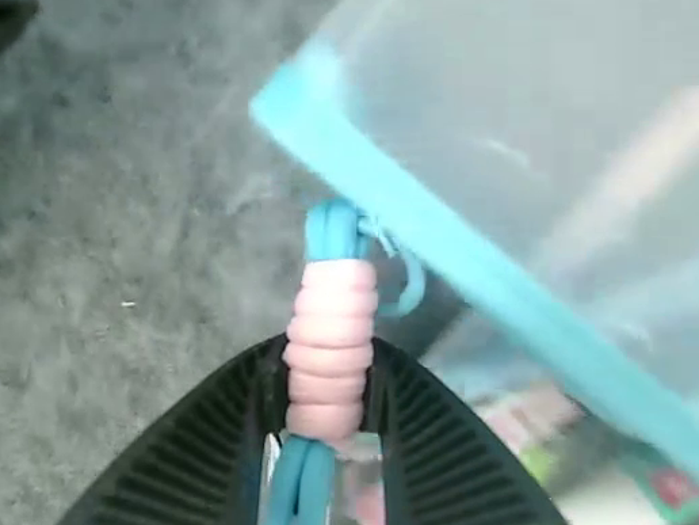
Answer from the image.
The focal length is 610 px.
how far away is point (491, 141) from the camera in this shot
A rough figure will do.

14 cm.

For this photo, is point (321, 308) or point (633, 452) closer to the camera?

Point (321, 308).

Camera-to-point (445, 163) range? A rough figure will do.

14 cm.

